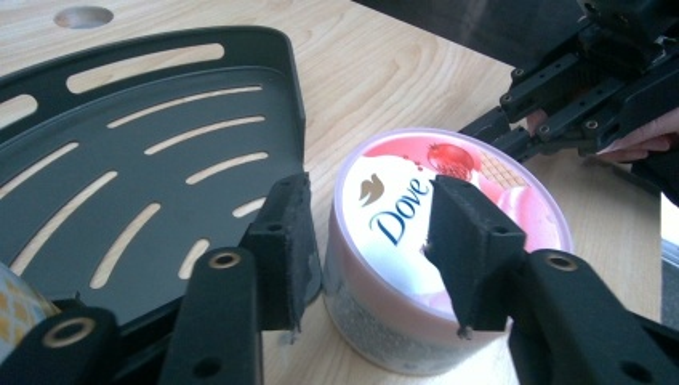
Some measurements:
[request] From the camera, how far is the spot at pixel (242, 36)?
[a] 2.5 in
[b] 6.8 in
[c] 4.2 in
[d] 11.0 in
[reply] [d]
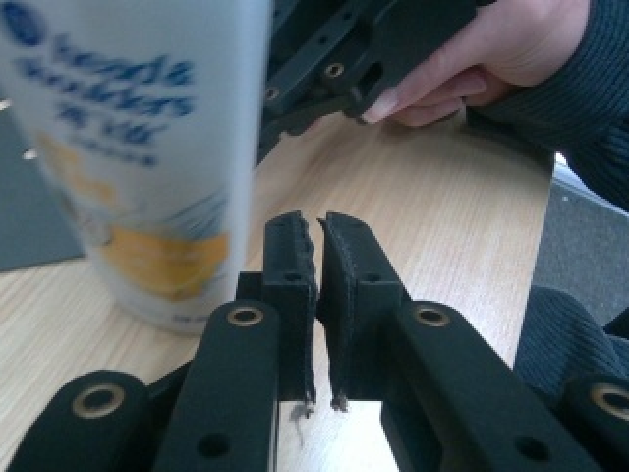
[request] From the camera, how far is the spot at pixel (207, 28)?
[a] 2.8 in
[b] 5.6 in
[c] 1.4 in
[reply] [a]
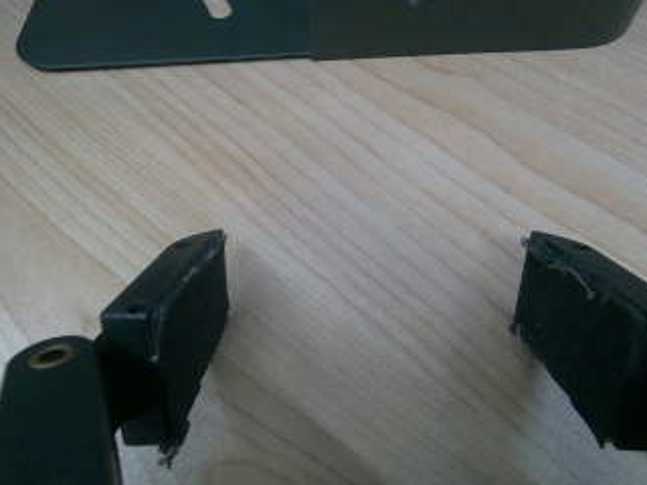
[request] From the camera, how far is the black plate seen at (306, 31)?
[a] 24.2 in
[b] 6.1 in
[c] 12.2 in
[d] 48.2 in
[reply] [b]
